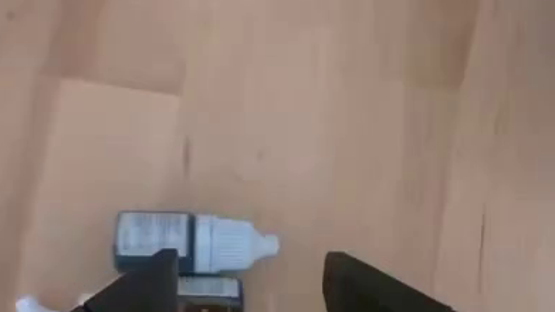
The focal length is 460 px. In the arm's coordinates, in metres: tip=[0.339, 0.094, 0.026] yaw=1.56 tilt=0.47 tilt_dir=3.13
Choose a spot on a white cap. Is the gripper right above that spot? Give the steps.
White cap: pixel (232, 244)
Going straight down, the gripper lands at: (251, 260)
Error right in the picture ≈ -0.005 m
Error up in the picture ≈ 0.005 m
Picture right, in the arm's axes = (cos(yaw), sin(yaw)) = (cos(1.56), sin(1.56)) = (0.011, 1.000)
Picture up, in the arm's axes = (-sin(yaw), cos(yaw)) = (-1.000, 0.011)
Move = error right × picture right + error up × picture up = -0.005 × (0.011, 1.000) + 0.005 × (-1.000, 0.011) = (-0.005, -0.005) m
Goal = tip + move = (0.339, 0.094) + (-0.005, -0.005) = (0.334, 0.089) m
Distance to move = √((-0.005)² + (-0.005)²) = 0.007 m
Lined up (within 0.02 m)? 0.007 < 0.02, so yes
